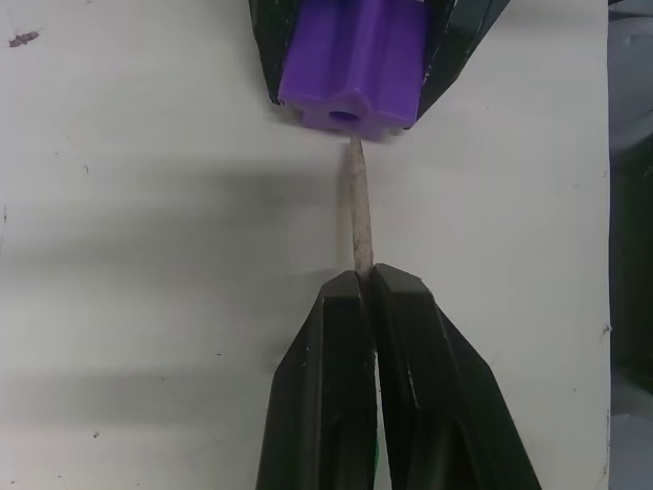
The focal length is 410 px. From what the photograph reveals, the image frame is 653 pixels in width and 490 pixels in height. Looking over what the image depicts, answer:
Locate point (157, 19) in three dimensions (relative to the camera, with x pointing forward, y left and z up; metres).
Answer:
(0.111, 0.046, 0.061)

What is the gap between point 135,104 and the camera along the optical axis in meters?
0.109

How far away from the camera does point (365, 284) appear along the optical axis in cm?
9.7

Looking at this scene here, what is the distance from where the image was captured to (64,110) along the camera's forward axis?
0.108m

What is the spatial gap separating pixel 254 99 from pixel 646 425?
0.303 meters

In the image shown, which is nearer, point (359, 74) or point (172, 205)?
point (359, 74)

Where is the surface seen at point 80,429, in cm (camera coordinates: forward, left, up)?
(10.4, 6.3, -4.7)

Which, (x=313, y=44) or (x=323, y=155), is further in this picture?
(x=323, y=155)

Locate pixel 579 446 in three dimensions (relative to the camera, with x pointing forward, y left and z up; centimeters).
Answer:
(11.8, -7.3, -5.9)

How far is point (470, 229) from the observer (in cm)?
11.6

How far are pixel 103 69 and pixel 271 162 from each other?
51 mm

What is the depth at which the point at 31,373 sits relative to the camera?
0.340ft

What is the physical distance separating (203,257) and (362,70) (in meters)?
0.061

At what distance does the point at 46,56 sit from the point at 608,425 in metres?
0.189

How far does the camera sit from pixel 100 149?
0.108 metres

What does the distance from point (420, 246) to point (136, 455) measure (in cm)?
9.2

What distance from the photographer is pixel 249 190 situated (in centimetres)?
11.1

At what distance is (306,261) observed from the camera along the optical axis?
11.1 cm

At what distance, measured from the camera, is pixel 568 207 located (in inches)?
4.77

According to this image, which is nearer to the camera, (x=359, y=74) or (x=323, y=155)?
(x=359, y=74)

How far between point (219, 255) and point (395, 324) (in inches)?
2.24
